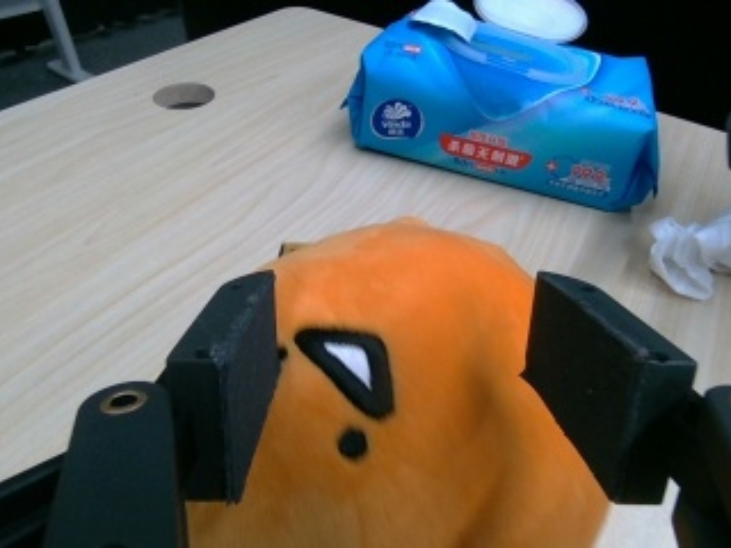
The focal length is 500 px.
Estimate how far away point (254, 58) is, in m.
0.471
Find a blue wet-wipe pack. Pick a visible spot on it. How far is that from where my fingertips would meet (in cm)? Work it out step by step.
Where the fingertips would meet: at (403, 307), depth ≈ 11.4 cm
Blue wet-wipe pack: at (501, 106), depth ≈ 30.7 cm
Ahead = object depth - fingertip depth = 30.7 - 11.4 = 19.3 cm
Right of the fingertips ≈ 7.8 cm
Down from the fingertips ≈ -11.2 cm
Straight-line distance = √(ahead² + right² + down²) = √(19.3² + 7.8² + (-11.2)²) = 23.6 cm
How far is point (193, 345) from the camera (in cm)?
7.0
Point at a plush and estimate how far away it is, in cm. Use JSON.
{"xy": [366, 405], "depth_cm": 9.5}
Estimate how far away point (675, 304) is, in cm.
27.2
